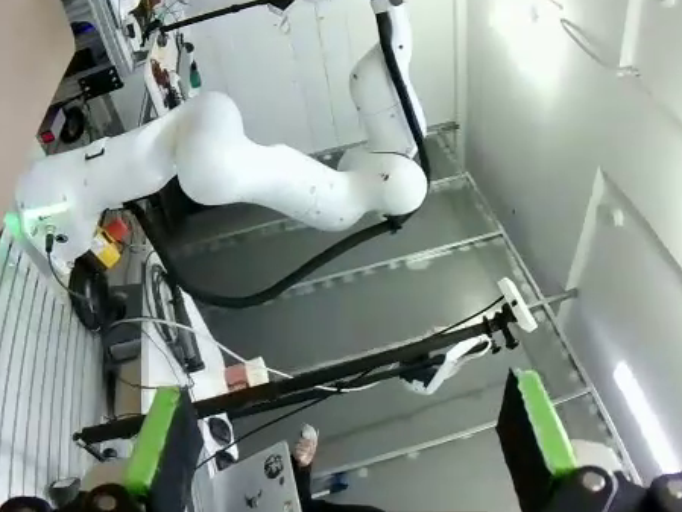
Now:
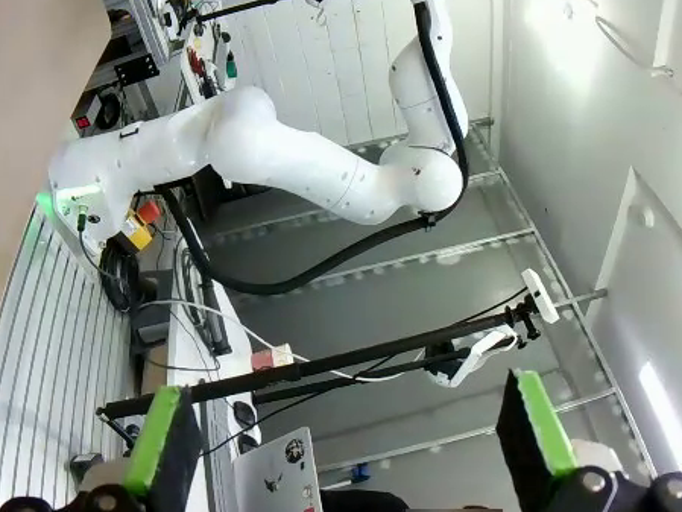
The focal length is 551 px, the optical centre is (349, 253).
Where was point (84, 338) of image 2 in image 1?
[56, 360]
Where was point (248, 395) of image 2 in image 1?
[224, 413]
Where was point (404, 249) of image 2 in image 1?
[373, 255]
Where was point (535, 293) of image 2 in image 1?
[512, 303]
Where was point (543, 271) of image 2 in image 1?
[513, 273]
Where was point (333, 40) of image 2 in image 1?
[297, 48]
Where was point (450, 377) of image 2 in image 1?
[425, 384]
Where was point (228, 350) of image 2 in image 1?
[201, 366]
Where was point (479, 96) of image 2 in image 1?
[443, 99]
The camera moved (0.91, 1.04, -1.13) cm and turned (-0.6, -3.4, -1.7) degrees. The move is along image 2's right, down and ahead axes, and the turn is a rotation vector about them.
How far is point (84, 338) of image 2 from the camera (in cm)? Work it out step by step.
Match in image 1: (56, 360)
Lens distortion: too large to triangulate
Estimated depth ~ 85.2 cm
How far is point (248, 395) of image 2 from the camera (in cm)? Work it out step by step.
Match in image 1: (224, 413)
Lens distortion: too large to triangulate
Estimated depth ~ 146.8 cm
